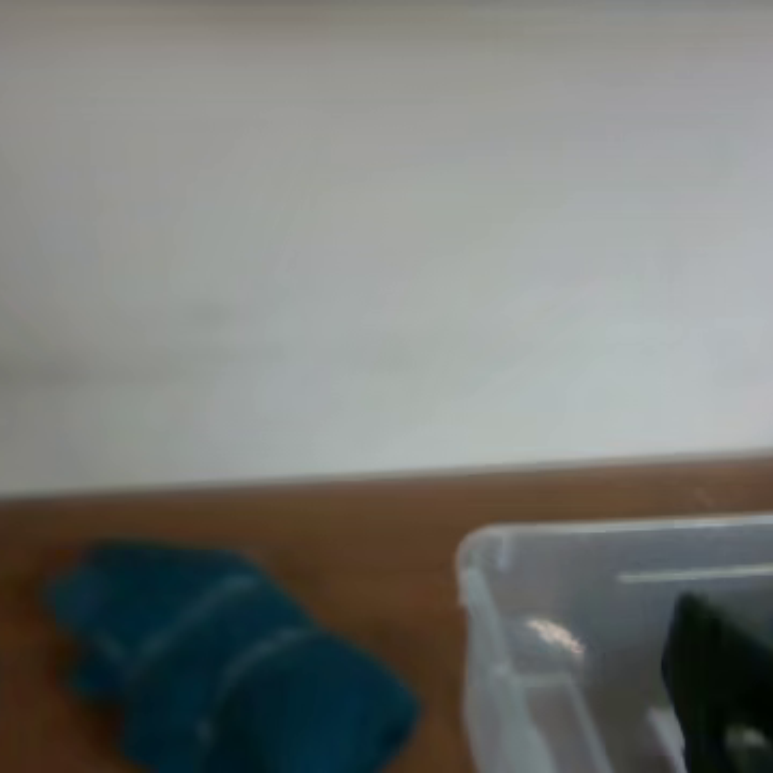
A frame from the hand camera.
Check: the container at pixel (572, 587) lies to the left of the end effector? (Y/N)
N.

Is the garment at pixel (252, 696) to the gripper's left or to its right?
It's left for the garment at pixel (252, 696).

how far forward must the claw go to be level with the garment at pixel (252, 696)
7.5 in forward.

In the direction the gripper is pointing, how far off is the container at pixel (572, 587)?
9.6 in.

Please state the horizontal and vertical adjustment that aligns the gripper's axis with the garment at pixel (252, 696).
Shift 1.7 in left and 9.4 in down.

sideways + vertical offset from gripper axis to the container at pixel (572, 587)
Go 5.5 in right and 8.4 in down.

